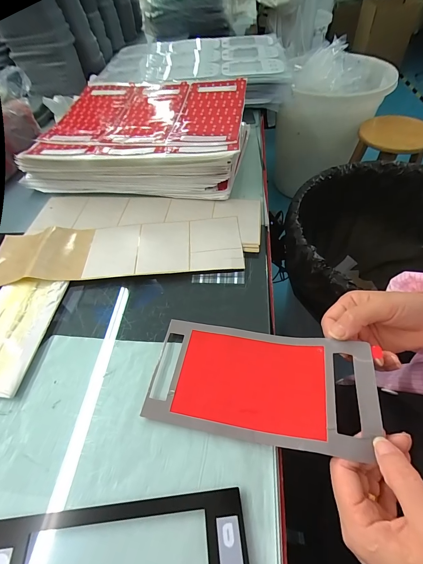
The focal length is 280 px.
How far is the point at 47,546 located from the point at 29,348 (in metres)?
0.172

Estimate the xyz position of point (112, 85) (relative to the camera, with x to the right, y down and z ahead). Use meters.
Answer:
(-0.193, -0.382, 0.547)

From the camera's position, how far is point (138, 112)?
47.7 cm

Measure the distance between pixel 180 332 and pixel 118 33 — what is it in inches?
47.85

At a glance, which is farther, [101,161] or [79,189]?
[79,189]

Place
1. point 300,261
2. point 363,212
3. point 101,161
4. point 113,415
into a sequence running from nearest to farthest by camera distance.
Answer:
point 113,415 < point 101,161 < point 300,261 < point 363,212

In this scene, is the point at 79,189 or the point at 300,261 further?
the point at 300,261

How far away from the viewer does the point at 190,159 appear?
37.3 centimetres

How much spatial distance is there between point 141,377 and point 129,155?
29.3 centimetres

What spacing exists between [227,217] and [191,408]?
0.841 feet

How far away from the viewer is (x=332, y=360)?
0.259 meters

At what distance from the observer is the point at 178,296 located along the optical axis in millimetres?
329

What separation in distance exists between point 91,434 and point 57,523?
0.199 ft

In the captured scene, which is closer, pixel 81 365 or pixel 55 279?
pixel 81 365

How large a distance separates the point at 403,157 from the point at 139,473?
147.1 centimetres

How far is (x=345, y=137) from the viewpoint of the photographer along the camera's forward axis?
1.338 meters

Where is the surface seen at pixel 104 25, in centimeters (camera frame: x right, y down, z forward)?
(-34.8, -83.8, 91.7)

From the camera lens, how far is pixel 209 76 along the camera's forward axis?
0.571m

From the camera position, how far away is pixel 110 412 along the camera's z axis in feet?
0.854

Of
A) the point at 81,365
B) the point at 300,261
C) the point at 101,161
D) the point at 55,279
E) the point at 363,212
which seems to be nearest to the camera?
the point at 81,365

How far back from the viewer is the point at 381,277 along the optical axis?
103.2 cm

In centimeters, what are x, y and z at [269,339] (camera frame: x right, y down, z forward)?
(5.9, 5.9, 28.7)

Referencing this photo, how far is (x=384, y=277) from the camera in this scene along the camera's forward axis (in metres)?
1.022
